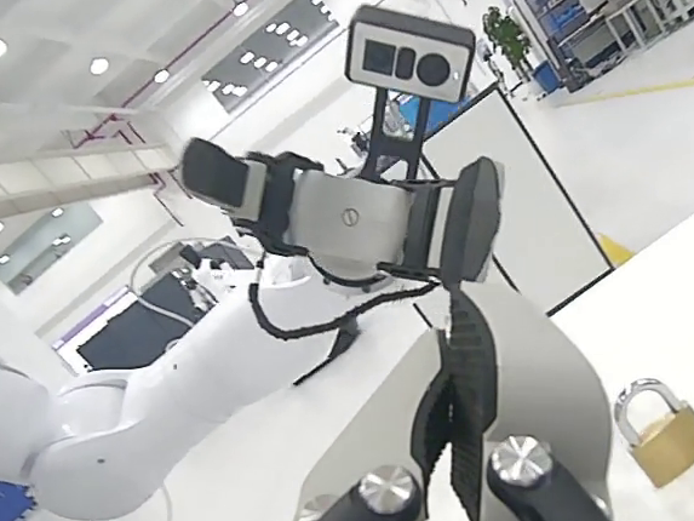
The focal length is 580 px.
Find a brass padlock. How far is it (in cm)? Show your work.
Pixel: (665, 433)
Endpoints: (628, 449), (690, 404)
Apparent size = √((690 − 628)² + (449 − 404)²) = 77 px
True size ≈ 4.4 cm
Depth = focal length × true size ÷ apparent size = 580 × 4.4 ÷ 77 = 33.1 cm
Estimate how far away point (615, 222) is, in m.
3.118
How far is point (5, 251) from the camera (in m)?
5.773
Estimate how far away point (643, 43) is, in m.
6.200
